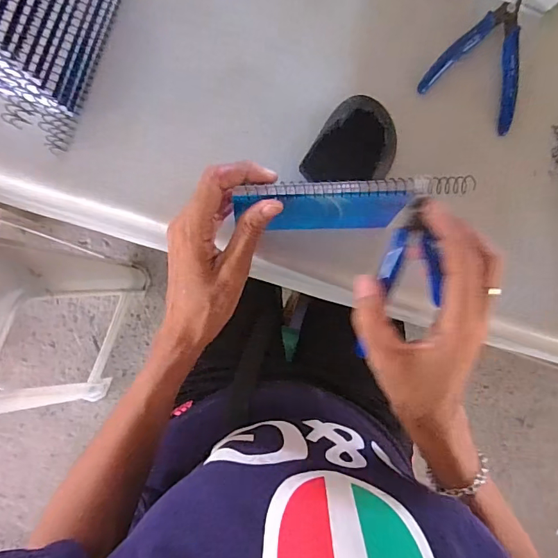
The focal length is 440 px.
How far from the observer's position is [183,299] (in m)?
0.315

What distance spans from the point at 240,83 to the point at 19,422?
1023 millimetres

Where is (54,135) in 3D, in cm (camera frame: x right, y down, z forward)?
(-17.5, -11.1, 35.6)

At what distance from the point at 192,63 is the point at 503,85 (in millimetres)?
276

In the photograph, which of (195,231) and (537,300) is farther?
(537,300)

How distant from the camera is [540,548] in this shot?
1085 millimetres

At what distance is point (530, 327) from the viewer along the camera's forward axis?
39.3 centimetres

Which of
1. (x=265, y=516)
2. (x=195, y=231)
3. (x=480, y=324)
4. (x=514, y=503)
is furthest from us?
(x=514, y=503)

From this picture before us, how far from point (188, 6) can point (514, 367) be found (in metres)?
1.169

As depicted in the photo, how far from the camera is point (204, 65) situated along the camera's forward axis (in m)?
0.397

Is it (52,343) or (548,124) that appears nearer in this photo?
(548,124)

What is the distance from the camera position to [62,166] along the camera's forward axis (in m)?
0.367

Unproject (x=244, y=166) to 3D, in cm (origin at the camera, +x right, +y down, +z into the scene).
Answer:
(-2.2, -7.2, 28.8)

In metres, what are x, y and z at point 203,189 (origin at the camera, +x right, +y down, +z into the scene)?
(-0.048, -0.057, 0.286)

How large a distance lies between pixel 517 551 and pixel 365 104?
1.218 feet

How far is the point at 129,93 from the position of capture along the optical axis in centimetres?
38.1

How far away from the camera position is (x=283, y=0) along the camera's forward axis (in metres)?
0.401

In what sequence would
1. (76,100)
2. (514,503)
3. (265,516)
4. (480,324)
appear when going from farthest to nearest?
(514,503), (76,100), (480,324), (265,516)

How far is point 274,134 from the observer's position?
1.287 ft

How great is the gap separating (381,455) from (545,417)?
1.067 metres

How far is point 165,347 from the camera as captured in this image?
1.058ft

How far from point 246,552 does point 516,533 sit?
0.236 metres

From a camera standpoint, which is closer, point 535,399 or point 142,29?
point 142,29
